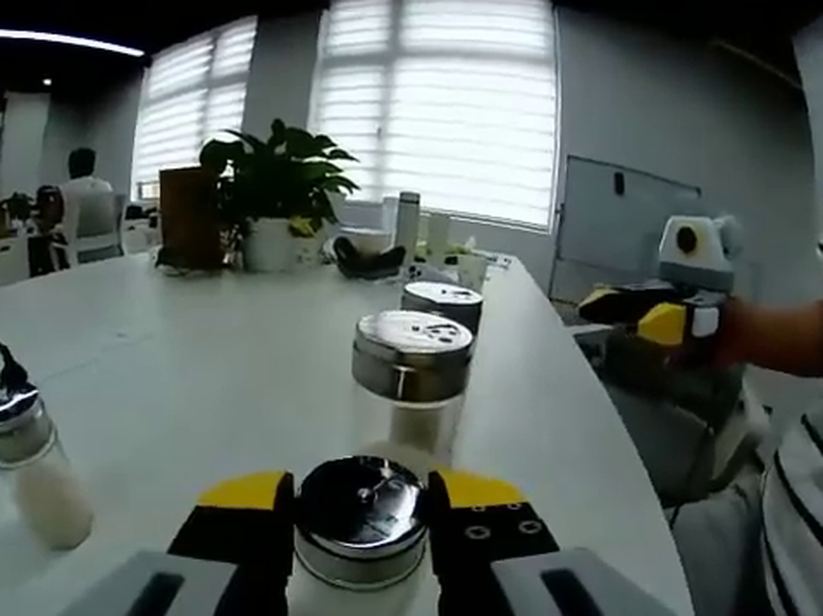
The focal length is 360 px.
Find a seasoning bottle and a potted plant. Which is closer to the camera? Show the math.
Seasoning bottle: pixel (412, 357), depth ≈ 13.8 cm
Potted plant: pixel (281, 184), depth ≈ 77.7 cm
Comparison: 13.8 < 77.7
Closer to the camera: seasoning bottle
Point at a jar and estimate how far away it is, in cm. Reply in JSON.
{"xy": [358, 517], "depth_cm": 9.6}
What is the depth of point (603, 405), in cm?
32.7
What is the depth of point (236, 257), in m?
0.854
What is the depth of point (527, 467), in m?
0.238
